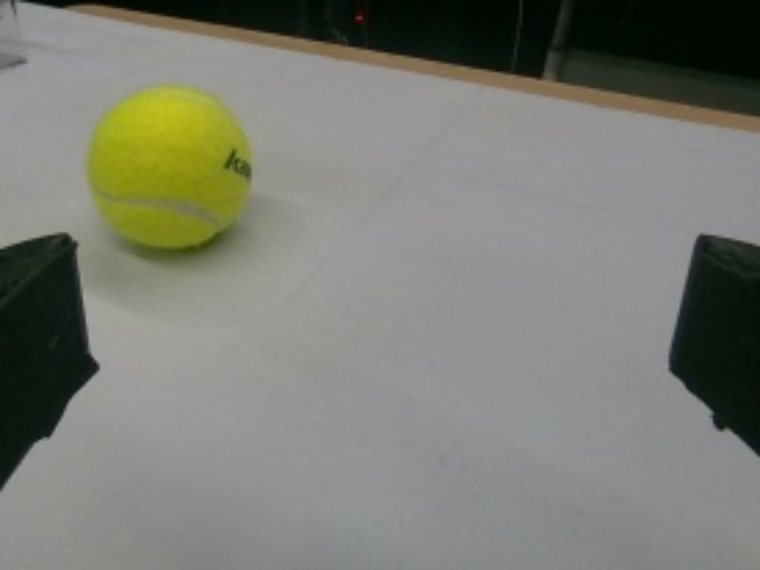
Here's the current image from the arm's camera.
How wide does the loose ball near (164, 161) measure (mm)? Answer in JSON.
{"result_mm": 60}
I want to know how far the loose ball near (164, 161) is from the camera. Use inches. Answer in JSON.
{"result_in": 8.5}
